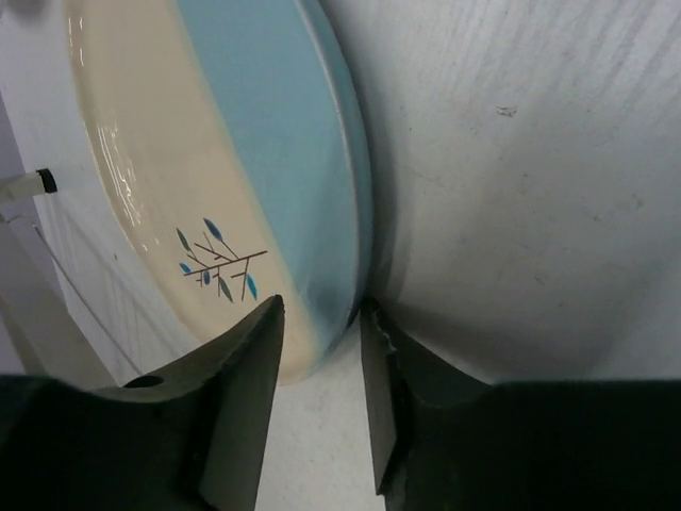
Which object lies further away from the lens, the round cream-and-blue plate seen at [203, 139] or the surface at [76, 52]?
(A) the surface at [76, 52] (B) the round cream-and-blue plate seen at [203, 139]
A
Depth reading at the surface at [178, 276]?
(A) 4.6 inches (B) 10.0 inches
B
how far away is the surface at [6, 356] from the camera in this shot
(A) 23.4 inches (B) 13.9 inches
A
